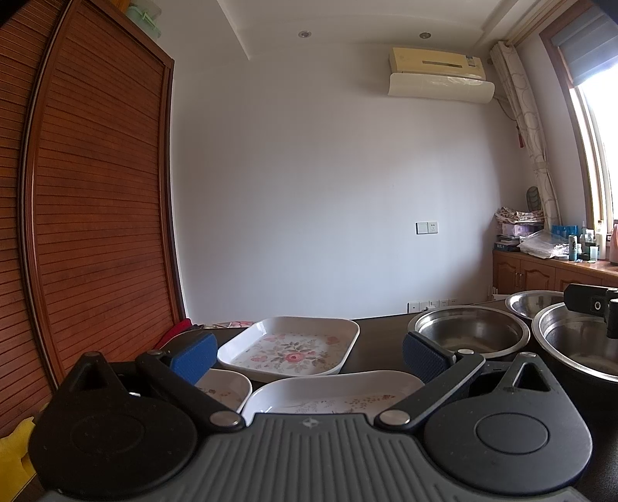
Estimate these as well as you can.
Question: More than 0.19m between the camera and the square floral plate at pixel (x=290, y=346)?
Answer: yes

Question: What's the camera's distance to the white floral dish at pixel (x=332, y=394)?
Answer: 0.22m

Question: Q: distance between the dark table at pixel (x=382, y=332) and the white floral dish at pixel (x=332, y=394)?
Answer: 0.14m

Question: Between the white wall at pixel (x=309, y=193) and point (x=137, y=248), which is further from where the shot was taken?
Answer: the white wall at pixel (x=309, y=193)

Question: Say the depth of the dark table at pixel (x=382, y=332).
Answer: 0.34m

Question: Tell me how much more distant point (x=218, y=236) is than point (x=97, y=265).
Answer: 1.36m

Question: What's the depth of point (x=285, y=58) in this frame?
Answer: 1.78m

Question: Estimate the camera's range to point (x=279, y=39).
Answer: 1.63m

